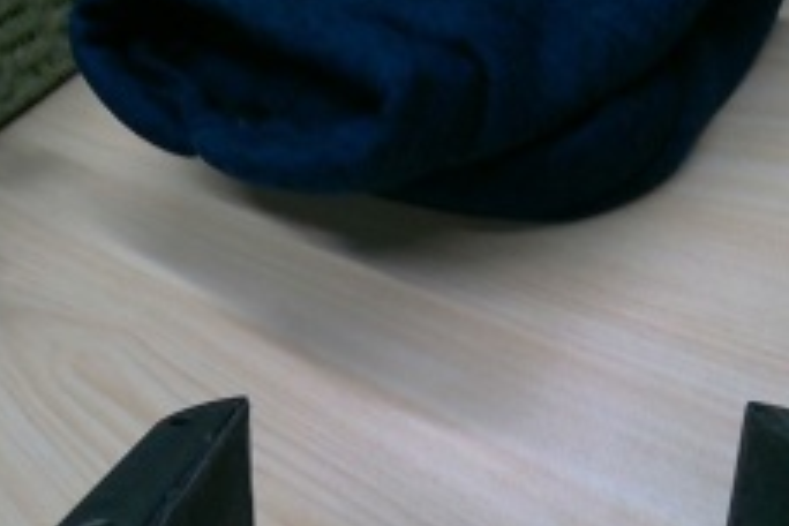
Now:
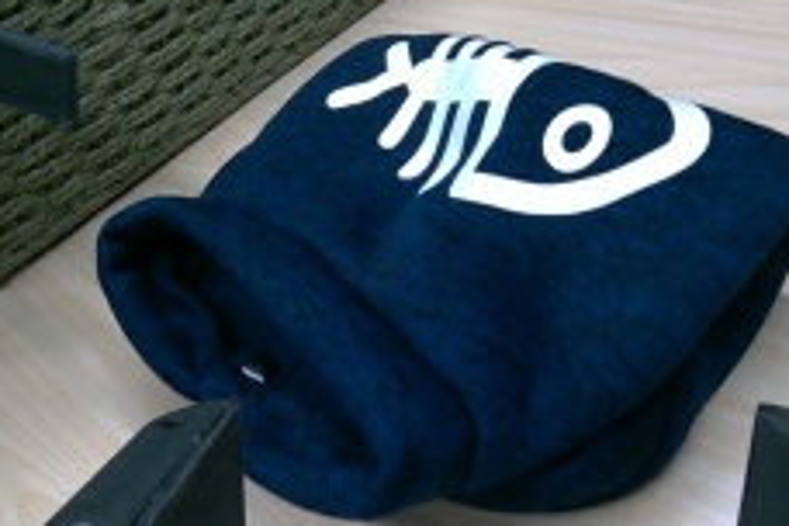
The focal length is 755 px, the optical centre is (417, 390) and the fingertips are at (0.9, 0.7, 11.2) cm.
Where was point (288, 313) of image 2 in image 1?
[278, 15]
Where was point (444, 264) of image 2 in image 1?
out of view
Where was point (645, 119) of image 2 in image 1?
out of view
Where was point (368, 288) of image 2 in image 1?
out of view
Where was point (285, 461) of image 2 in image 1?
[284, 139]
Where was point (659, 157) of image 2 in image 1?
out of view
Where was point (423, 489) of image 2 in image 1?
[434, 128]
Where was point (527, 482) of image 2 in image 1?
[543, 150]
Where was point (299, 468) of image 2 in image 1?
[300, 137]
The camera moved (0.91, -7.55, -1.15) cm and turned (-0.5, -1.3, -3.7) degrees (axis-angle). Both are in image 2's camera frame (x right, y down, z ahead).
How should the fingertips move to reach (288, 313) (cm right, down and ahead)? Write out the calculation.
In image 1: (278, 15)
Lens distortion: small
Without the rotation = (278, 15) rotated by (0.5, 1.3, 3.7) degrees = (320, 0)
Parallax in y = 0 - 313 = -313 px
Pixels from centre = 0 - 390 = -390 px
Depth = (focal length * move down - pixels from centre * move ahead) / parallax = (755 * (-7.55) - (-390) * (-1.15)) / (-313) = (-5700.25 - 448.5) / (-313) = -6148.75 / (-313) = 19.6 cm
Right of the camera = (x - centre x) * depth / focal length = (288 - 417) * 19.6 / 755 = -3.3 cm
Down from the camera = (y - centre y) * depth / focal length = (313 - 390) * 19.6 / 755 = -2.0 cm
Offset = (right, down, depth) - fingertips = (-3.3, -2.0, 19.6) - (0.9, 0.7, 11.2) = (-4.2, -2.7, 8.4) cm
Between the fingers? no
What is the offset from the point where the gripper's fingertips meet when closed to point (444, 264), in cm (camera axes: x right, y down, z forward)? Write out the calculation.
In image 1: out of view, so can't triangulate
Depth by eye ~ 19.5 cm
Right of the camera = (x - centre x) * depth / focal length = (444 - 417) * 19.5 / 755 = 0.7 cm
Down from the camera = (y - centre y) * depth / focal length = (264 - 390) * 19.5 / 755 = -3.3 cm
Offset = (right, down, depth) - fingertips = (0.7, -3.3, 19.5) - (0.9, 0.7, 11.2) = (-0.2, -4.0, 8.3) cm
Between the fingers? no
